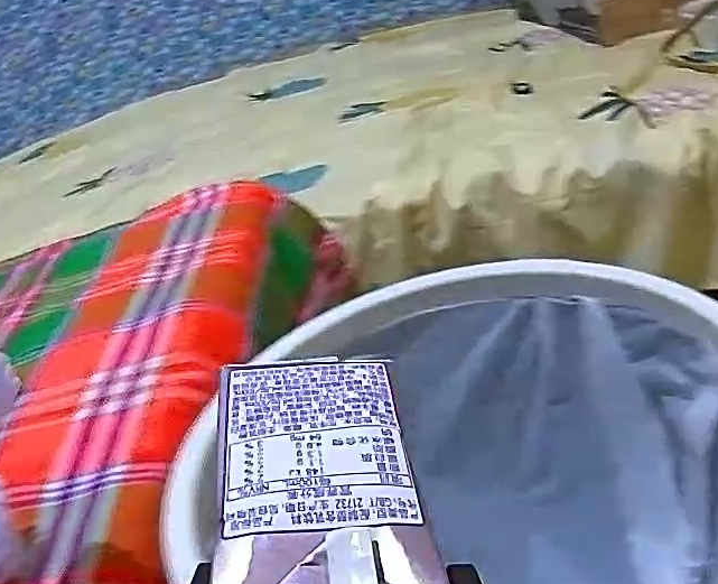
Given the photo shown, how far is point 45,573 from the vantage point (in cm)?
22.7

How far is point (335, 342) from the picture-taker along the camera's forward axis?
33.2cm

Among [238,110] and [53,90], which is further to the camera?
[53,90]

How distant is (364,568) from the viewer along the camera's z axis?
99 millimetres

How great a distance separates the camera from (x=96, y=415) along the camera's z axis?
1.026 ft

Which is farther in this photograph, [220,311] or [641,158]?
[641,158]

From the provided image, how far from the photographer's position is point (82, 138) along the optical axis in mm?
1400

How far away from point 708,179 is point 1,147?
1515 millimetres

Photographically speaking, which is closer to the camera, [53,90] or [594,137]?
[594,137]

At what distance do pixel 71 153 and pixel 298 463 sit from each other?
1.38m

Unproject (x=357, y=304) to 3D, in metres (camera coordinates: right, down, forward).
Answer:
(-0.001, 0.006, 0.340)

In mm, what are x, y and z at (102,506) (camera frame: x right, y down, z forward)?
(-103, 83, 253)

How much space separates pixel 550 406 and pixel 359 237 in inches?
14.10

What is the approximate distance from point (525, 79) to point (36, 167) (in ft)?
3.17

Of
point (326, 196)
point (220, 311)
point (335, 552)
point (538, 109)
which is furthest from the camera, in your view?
point (538, 109)

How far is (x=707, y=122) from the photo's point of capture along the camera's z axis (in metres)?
0.66

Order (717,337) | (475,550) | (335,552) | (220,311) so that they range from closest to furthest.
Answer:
(335,552) < (717,337) < (475,550) < (220,311)

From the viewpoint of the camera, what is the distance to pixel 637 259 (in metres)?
0.67

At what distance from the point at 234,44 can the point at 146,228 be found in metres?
1.10

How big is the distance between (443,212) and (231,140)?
1.695ft

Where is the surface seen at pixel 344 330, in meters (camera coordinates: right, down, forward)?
(-0.007, 0.018, 0.334)

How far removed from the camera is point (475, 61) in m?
1.17

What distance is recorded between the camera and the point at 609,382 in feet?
1.04
